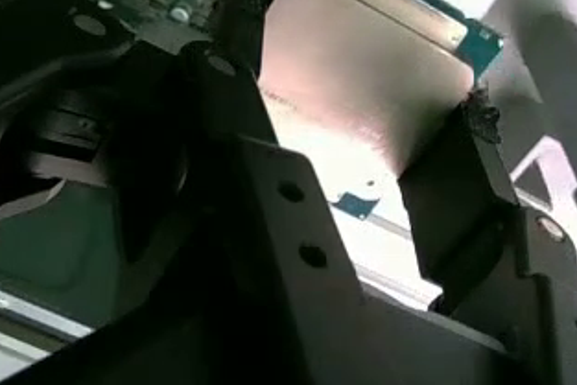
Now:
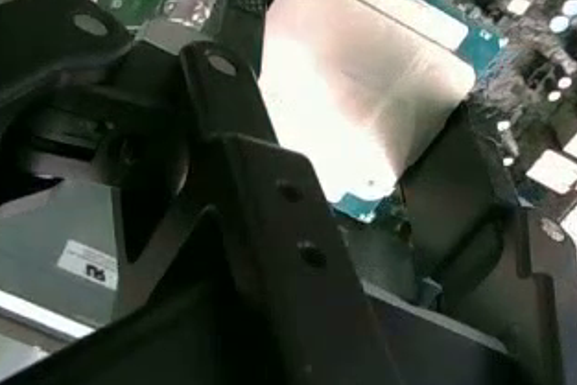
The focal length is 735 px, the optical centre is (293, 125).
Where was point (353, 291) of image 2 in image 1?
on the gripper
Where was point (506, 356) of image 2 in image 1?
on the gripper
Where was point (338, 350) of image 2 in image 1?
on the gripper
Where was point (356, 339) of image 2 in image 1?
on the gripper
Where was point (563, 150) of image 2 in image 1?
hidden
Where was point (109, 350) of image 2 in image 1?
on the gripper
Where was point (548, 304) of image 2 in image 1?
on the gripper
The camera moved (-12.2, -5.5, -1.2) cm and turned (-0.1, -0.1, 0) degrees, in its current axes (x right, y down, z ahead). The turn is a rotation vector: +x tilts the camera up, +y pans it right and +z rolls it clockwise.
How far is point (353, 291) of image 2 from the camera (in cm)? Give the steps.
In image 1: it moves with the camera, so can't triangulate
Depth by eye: about 7.6 cm
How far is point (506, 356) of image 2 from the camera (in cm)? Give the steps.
In image 1: it moves with the camera, so can't triangulate
Depth by eye: about 8.9 cm
